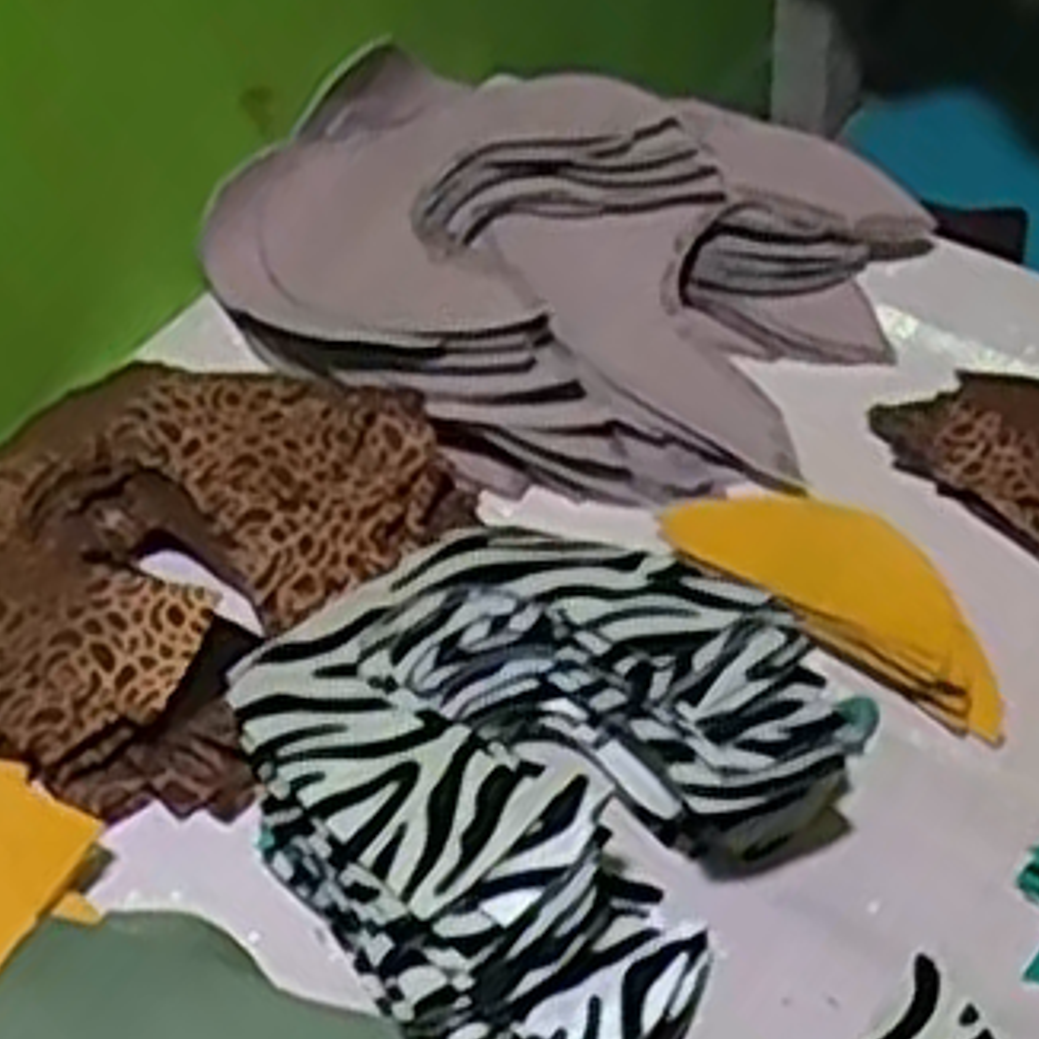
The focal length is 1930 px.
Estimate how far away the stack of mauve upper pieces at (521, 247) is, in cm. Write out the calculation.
Endpoints: (237, 168), (884, 363)
True span ≈ 27.5 cm
Apparent span = √((884 - 237)² + (363 - 168)²) = 676 px
Depth = focal length × true span / apparent span = 1930 × 27.5 / 676 = 78.5 cm
